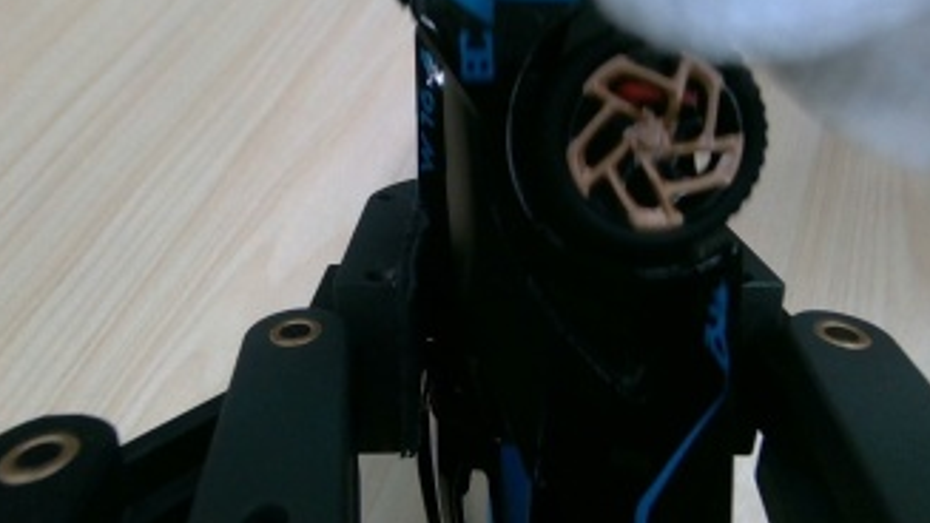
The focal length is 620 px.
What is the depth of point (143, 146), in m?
0.227
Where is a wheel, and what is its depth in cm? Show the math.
Position in the image: (635, 120)
Endpoints: (511, 116), (751, 187)
Apparent size = sqrt((751 - 511)^2 + (187 - 116)^2) = 250 px
Real size: about 2.8 cm
Distance = focal length * real size / apparent size = 620 * 2.8 / 250 = 6.9 cm
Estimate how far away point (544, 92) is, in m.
0.067
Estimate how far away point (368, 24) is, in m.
0.246
